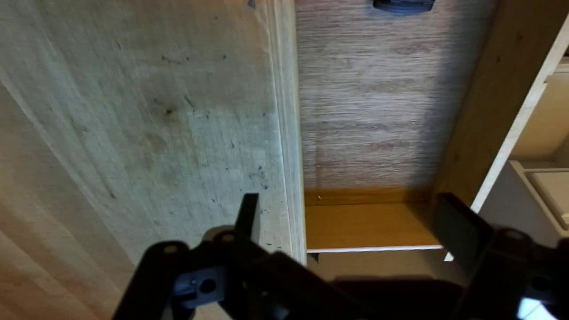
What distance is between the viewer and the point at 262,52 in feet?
0.64

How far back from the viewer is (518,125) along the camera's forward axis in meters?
0.28

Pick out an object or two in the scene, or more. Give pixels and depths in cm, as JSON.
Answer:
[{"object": "pulled-out wooden drawer", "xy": [369, 89], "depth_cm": 33.9}]

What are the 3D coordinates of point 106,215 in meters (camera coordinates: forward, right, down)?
(0.312, -0.172, 0.051)

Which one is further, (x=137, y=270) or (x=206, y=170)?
(x=206, y=170)

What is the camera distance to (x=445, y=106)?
0.35m

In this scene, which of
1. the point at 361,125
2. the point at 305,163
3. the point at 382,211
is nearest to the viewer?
the point at 361,125

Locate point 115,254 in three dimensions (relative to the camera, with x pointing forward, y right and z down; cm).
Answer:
(36.0, -18.8, 10.2)

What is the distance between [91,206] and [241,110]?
18.5 centimetres

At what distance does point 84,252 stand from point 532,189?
726mm

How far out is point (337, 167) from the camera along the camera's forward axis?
1.374 feet

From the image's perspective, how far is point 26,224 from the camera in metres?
0.33

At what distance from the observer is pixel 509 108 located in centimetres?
27.8

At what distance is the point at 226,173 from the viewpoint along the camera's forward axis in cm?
26.7

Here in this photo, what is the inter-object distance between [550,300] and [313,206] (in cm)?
35.8

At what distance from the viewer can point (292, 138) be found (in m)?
0.24

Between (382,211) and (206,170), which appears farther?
(382,211)

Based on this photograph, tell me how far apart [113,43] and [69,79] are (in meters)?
0.05
